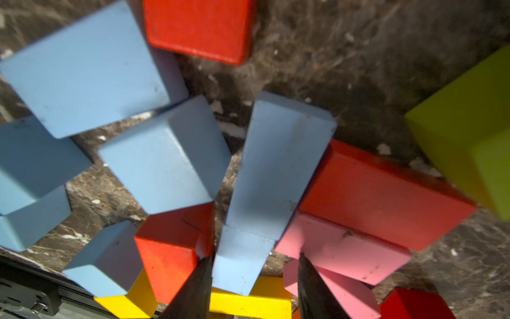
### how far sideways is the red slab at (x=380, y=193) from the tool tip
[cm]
4.9 cm to the right

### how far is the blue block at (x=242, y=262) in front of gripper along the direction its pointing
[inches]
~0.3 in

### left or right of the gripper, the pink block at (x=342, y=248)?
Right

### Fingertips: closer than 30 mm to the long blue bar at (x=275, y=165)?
No

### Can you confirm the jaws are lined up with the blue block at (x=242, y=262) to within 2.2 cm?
Yes

